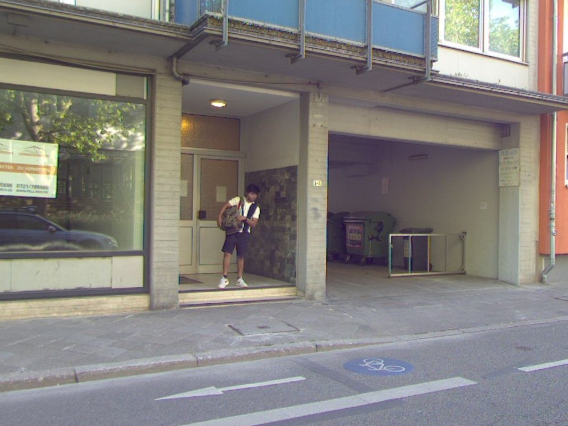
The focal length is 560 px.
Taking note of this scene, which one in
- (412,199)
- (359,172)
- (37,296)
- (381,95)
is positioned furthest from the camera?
(359,172)

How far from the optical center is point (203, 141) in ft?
36.6

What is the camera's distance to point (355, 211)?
1559 cm

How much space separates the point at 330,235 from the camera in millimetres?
16513

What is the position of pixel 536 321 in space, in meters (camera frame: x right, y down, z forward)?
(3.76, 1.56, 8.28)

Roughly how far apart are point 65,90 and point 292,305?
4.34 meters

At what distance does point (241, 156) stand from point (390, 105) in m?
3.15

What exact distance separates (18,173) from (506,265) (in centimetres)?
961

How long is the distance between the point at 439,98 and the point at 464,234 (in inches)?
154

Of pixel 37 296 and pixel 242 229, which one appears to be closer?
pixel 37 296

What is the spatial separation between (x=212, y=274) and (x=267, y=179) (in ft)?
7.19

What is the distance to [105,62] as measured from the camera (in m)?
8.04

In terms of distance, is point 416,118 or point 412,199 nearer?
point 416,118

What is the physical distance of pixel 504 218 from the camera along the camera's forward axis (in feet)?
40.0

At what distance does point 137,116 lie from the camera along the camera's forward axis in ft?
28.8

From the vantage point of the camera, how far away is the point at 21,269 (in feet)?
24.8

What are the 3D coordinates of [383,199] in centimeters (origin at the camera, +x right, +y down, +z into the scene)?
(289, -37, 1620)

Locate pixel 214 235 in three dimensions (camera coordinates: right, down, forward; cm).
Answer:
(-139, 42, 1132)

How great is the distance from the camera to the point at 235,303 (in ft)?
28.4

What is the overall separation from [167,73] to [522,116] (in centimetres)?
776

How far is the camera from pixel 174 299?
8.48 meters

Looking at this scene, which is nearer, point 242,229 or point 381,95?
point 242,229

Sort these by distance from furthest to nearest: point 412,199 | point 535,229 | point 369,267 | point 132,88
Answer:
point 412,199 → point 369,267 → point 535,229 → point 132,88
